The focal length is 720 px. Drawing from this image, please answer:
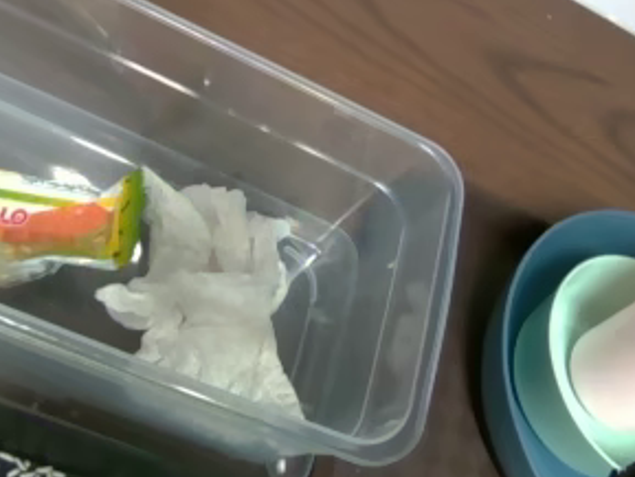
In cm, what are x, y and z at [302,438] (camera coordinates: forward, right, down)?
(22.9, -0.5, 6.4)

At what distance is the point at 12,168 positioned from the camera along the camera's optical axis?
32.1 centimetres

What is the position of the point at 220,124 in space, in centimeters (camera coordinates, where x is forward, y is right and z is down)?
(31.3, -4.3, -5.0)

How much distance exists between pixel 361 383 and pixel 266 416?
67mm

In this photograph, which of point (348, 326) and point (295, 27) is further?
point (295, 27)

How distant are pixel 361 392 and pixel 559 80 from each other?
0.33 m

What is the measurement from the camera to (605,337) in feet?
1.18

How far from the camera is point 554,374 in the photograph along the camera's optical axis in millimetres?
336

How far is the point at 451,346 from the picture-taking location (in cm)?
38.3

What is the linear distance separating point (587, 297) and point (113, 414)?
24.2 cm

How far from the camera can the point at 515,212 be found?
1.457 feet

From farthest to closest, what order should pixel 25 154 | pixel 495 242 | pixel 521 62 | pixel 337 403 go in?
1. pixel 521 62
2. pixel 495 242
3. pixel 25 154
4. pixel 337 403

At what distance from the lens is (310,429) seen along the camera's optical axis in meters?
0.22

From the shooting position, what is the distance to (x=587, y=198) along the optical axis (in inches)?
18.74

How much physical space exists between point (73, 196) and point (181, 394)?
0.423 feet

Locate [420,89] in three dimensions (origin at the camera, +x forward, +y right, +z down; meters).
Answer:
(0.456, 0.064, -0.094)

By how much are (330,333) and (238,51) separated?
142mm

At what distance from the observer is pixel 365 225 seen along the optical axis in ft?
1.11

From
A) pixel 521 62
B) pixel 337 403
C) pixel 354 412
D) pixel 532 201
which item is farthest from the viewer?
pixel 521 62

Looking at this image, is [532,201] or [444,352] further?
[532,201]

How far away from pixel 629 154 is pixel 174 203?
0.34 m

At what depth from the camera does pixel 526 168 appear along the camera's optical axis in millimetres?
465

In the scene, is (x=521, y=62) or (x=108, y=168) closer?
(x=108, y=168)
